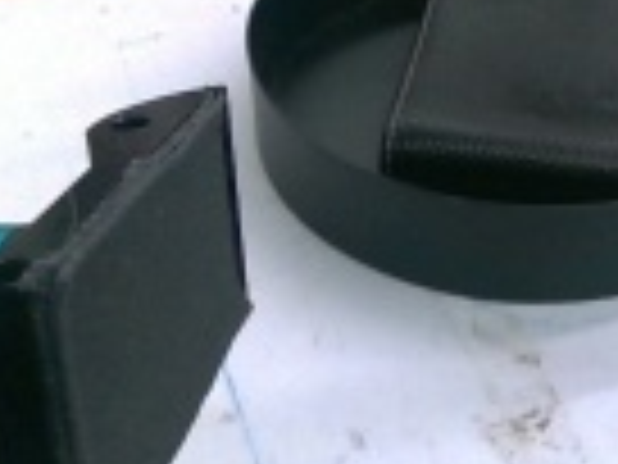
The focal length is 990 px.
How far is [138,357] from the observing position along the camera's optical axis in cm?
8.4

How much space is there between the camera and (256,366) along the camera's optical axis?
0.223 m

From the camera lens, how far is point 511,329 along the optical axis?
223 mm

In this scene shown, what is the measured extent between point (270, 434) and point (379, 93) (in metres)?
0.120

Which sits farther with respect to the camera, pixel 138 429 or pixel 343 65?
pixel 343 65

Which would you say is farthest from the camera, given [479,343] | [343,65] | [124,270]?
[343,65]

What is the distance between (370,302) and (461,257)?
25 millimetres

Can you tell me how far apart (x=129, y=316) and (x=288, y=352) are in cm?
14.4

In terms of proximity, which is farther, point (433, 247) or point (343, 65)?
point (343, 65)

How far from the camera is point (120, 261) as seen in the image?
8.1 cm

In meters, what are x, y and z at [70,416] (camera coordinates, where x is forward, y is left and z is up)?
(0.075, 0.016, -0.013)

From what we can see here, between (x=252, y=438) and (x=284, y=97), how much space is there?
0.370 feet

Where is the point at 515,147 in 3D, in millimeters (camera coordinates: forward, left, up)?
(243, -52, 21)

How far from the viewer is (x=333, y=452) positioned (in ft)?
0.672

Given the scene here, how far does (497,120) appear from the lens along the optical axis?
251 millimetres

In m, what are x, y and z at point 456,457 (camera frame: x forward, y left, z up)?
(0.201, -0.030, -0.045)

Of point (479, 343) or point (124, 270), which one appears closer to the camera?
point (124, 270)

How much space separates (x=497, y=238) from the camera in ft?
0.705

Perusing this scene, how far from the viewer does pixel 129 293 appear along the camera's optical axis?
8.2cm

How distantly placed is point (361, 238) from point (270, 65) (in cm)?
7.4

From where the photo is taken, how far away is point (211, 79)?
0.308 m

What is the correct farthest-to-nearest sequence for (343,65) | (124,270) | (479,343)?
1. (343,65)
2. (479,343)
3. (124,270)
